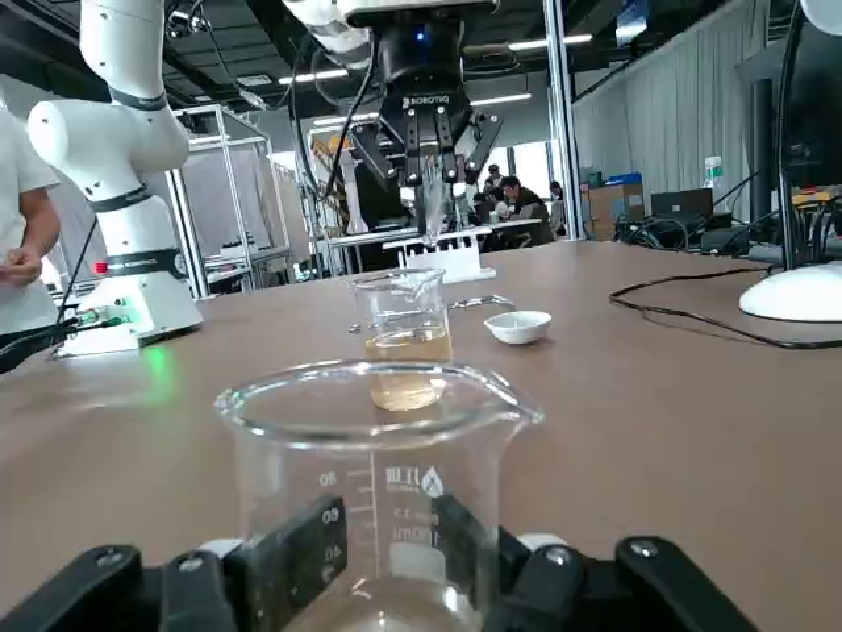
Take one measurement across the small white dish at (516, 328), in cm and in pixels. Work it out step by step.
Real span ≈ 6.0 cm
Opposite edges: (487, 327), (547, 327)
Apparent span = 547 - 487 = 60 px
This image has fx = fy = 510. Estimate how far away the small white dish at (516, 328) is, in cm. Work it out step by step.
Distance = focal length × real span / apparent span = 510 × 6.0 / 60 = 51.0 cm
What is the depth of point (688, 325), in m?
0.503
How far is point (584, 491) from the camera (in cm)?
25.2
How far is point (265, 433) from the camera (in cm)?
12.6
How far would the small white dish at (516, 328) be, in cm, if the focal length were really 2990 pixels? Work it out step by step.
Distance = focal length × real span / apparent span = 2990 × 6.0 / 60 = 299.0 cm
